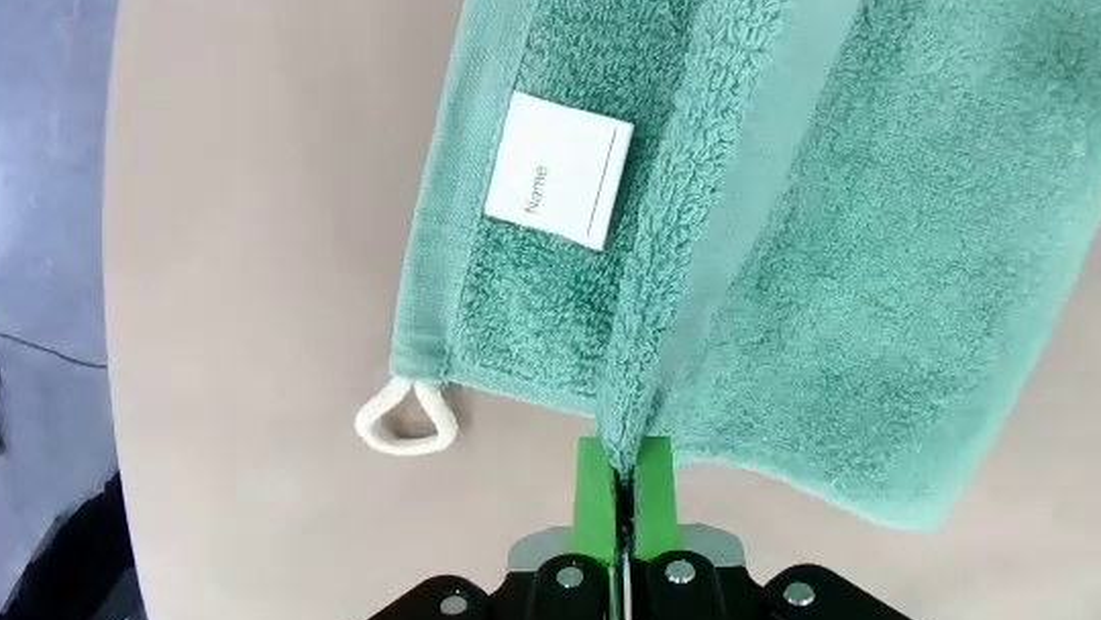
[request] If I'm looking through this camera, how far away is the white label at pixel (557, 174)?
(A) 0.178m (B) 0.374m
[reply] (A) 0.178m
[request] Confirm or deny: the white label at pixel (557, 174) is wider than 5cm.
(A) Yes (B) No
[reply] (B) No
